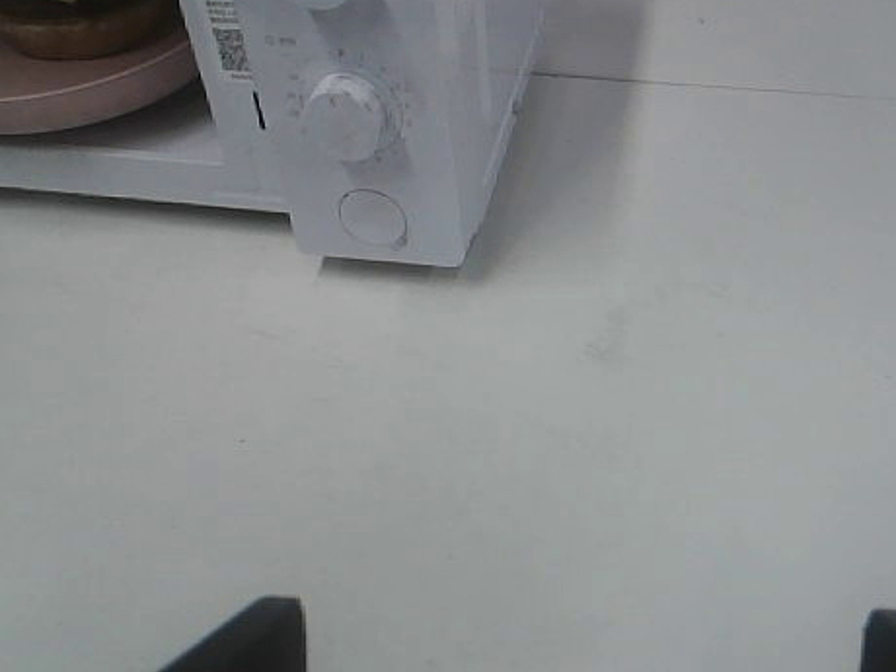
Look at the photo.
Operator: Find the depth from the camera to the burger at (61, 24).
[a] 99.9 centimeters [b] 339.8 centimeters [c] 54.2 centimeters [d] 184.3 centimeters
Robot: [c] 54.2 centimeters
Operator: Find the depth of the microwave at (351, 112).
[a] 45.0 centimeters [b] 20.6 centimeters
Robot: [a] 45.0 centimeters
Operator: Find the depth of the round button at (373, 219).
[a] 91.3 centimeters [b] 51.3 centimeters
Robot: [b] 51.3 centimeters
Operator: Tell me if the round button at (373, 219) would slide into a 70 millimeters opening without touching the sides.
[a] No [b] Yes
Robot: [b] Yes
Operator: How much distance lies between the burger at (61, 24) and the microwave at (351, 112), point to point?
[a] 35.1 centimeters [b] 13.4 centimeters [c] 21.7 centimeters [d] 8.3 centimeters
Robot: [c] 21.7 centimeters
